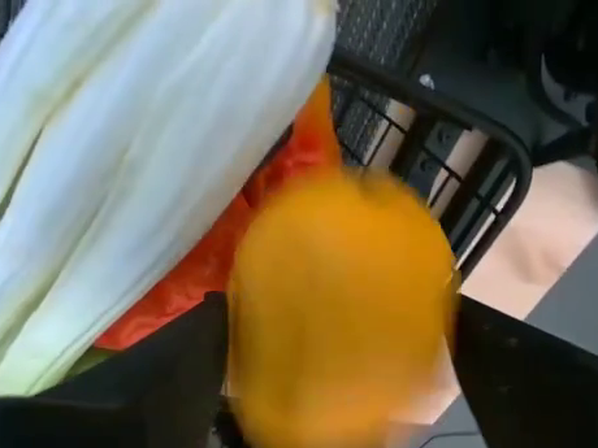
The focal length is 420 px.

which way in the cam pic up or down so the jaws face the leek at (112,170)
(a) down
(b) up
b
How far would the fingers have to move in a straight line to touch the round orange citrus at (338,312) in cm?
0.9 cm
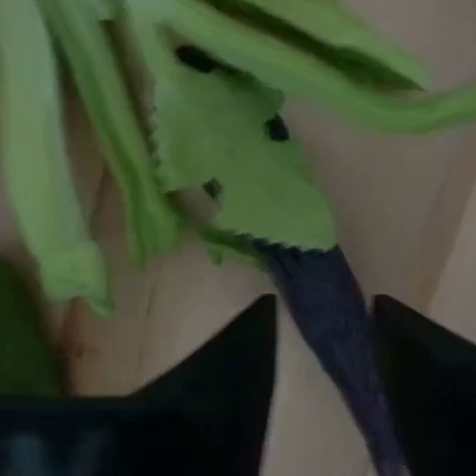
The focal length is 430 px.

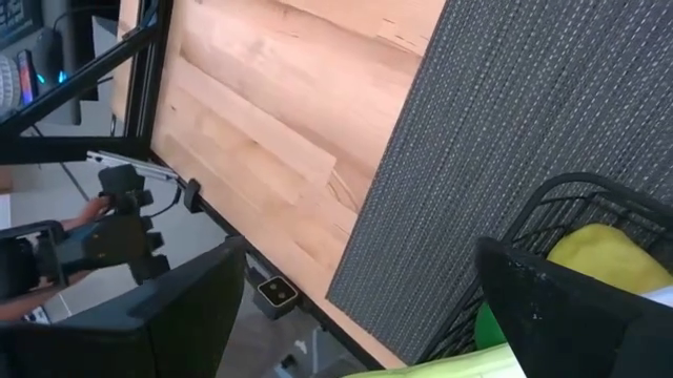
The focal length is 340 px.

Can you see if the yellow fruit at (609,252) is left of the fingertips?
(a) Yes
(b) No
b
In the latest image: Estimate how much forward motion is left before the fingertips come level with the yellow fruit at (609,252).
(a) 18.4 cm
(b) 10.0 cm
b
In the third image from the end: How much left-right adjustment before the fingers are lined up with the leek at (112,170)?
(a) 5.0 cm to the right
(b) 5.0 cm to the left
b
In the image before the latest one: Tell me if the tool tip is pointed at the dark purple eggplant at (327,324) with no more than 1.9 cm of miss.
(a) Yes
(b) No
b
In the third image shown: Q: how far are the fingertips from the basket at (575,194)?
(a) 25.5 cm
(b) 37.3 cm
a
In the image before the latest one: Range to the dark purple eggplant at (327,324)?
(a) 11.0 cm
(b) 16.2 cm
b
